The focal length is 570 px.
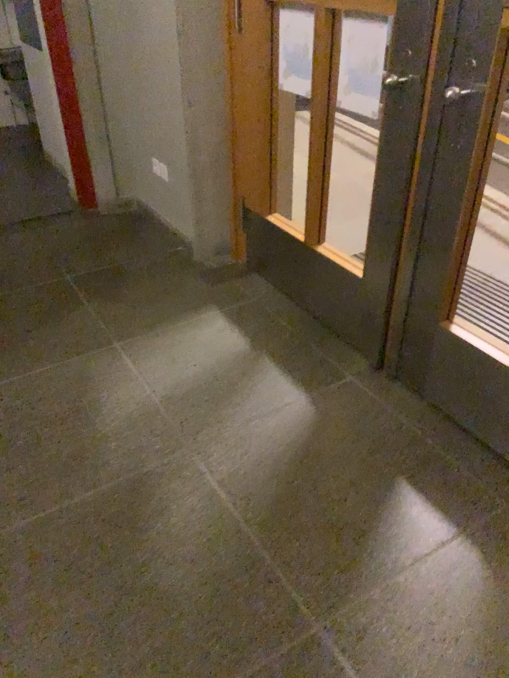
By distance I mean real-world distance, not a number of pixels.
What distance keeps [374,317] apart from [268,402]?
1.64 feet

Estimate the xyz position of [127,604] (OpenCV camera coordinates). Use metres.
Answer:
(-0.31, 0.68, 1.41)

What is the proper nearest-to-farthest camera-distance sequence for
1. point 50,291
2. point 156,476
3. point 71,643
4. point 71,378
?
1. point 71,643
2. point 156,476
3. point 71,378
4. point 50,291

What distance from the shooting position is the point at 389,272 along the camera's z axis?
1967 mm

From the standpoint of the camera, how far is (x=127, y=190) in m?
3.55

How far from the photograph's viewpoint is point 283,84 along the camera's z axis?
2.17 meters

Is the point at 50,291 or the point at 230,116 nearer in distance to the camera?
the point at 230,116

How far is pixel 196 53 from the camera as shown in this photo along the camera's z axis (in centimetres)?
243

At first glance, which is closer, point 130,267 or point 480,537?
point 480,537

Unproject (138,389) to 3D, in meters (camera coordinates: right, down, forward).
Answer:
(-0.43, 0.21, 2.09)

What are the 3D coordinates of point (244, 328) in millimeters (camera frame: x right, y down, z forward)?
(-40, -14, 2418)

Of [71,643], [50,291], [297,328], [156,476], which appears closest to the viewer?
[71,643]

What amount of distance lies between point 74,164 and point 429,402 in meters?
2.48

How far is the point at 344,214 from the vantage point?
3.56 metres

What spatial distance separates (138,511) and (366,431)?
0.78 m

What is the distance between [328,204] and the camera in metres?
3.69

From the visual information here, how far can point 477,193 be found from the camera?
159cm

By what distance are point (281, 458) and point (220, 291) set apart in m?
1.10

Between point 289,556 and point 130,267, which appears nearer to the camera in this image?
point 289,556

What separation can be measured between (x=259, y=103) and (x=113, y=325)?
111cm

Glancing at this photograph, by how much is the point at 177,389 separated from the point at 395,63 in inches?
50.6

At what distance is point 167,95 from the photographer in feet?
8.68

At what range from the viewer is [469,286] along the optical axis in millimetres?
1885
